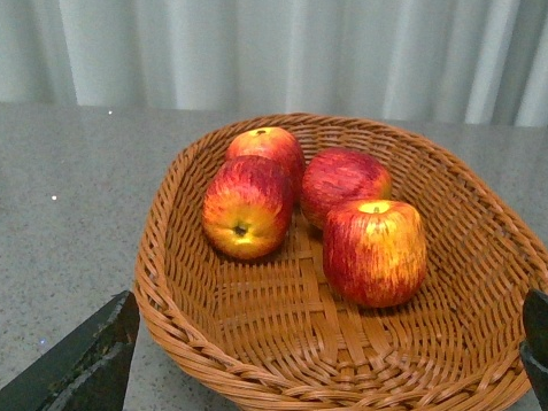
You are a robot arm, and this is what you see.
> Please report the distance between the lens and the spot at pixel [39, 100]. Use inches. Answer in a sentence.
I'd estimate 28.1 in.
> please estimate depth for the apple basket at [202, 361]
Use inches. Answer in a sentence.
The camera is 7.4 in from the apple basket at [202, 361].
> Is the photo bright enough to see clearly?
Yes, the scene is well lit and the main objects are easy to see.
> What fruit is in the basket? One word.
Apples
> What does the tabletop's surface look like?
It is grey with fine speckles.
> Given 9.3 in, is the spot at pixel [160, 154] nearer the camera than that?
No.
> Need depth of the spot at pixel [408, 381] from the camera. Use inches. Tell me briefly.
9.8 in from the camera.
